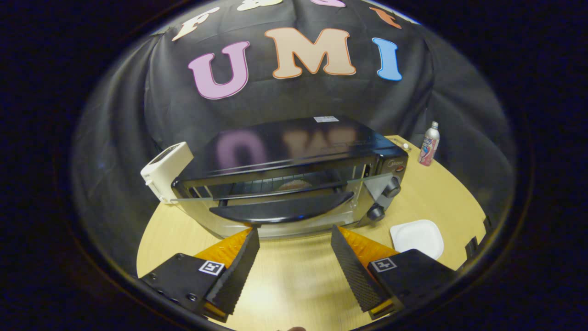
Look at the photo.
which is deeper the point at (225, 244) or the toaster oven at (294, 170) toaster oven at (294, 170)
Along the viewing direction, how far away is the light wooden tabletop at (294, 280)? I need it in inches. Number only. 7.4
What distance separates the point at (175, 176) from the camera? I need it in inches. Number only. 13.7
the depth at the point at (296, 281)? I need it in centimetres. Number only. 18.7
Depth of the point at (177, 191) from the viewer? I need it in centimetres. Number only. 16.1
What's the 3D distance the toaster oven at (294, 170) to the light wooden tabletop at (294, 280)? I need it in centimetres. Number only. 21.3
